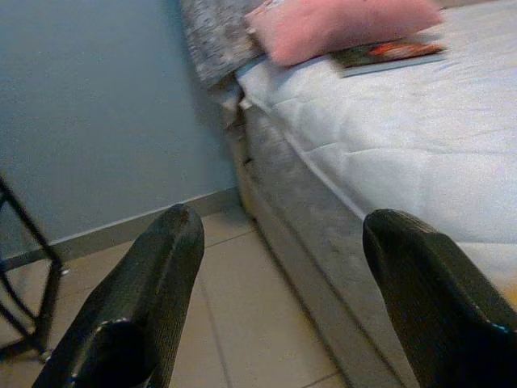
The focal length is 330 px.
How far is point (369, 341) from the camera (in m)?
0.52
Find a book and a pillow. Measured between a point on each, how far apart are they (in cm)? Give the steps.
Book: pixel (377, 56), depth ≈ 67.8 cm
Pillow: pixel (296, 30), depth ≈ 71.1 cm
Offset across the image ≈ 17.8 cm
Depth offset = 71.1 - 67.8 = 3.3 cm
Distance = sqrt(offset across the image^2 + depth offset^2) = sqrt(17.8^2 + 3.3^2) = 18.1 cm
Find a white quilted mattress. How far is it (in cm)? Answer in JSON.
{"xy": [417, 139], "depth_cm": 42.6}
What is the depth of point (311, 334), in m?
0.85
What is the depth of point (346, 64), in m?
0.67
